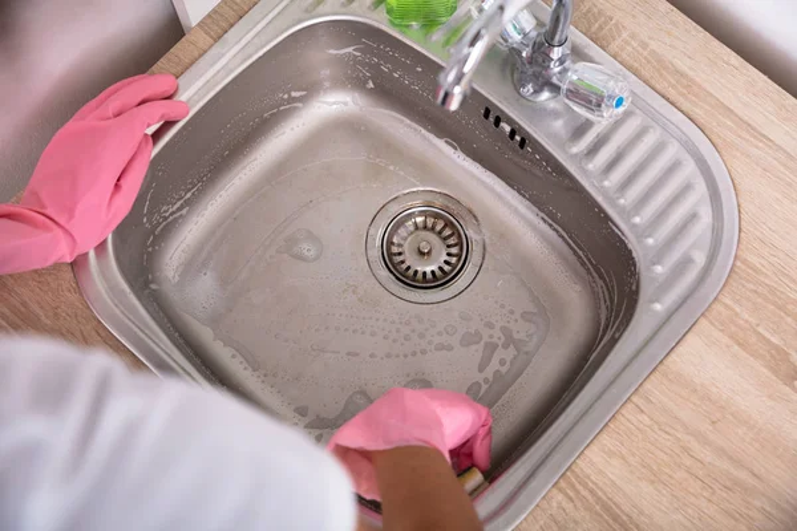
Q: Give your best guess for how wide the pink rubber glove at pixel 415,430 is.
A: Approximately 88 millimeters.
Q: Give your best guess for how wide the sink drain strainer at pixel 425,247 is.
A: Approximately 109 millimeters.
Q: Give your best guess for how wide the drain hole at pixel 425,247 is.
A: Approximately 81 millimeters.
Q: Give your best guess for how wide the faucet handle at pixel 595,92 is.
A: Approximately 56 millimeters.
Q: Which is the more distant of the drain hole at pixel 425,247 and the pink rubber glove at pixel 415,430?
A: The drain hole, by depth.
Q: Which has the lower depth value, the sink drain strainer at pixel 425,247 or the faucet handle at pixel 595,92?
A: It looks like the faucet handle is nearer.
